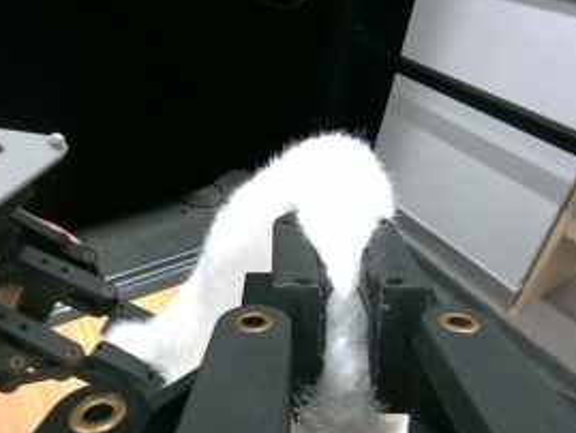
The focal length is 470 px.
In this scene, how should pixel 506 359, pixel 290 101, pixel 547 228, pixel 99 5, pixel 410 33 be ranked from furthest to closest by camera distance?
1. pixel 290 101
2. pixel 410 33
3. pixel 547 228
4. pixel 99 5
5. pixel 506 359

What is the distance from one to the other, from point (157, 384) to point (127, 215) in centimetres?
162.7

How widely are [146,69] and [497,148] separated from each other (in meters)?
1.100

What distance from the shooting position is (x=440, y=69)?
151.4cm

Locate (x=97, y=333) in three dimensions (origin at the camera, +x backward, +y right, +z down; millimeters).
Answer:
(-567, -233, 143)

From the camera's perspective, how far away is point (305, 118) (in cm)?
191.0

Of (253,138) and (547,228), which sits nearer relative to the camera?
(547,228)

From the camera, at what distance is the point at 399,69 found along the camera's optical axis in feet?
4.143

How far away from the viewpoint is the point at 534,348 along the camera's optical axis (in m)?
1.408

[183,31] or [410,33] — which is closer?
[183,31]

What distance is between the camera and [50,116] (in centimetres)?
131.7

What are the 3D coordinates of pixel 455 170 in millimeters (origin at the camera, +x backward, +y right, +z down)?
(-1577, 567, -157)

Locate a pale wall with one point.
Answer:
(523, 101)

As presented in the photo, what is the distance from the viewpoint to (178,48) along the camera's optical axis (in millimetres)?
1430

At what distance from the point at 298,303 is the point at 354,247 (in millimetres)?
23

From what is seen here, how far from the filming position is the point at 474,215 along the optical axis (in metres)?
1.562

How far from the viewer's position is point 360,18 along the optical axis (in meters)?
1.318

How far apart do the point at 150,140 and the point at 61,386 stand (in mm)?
1172
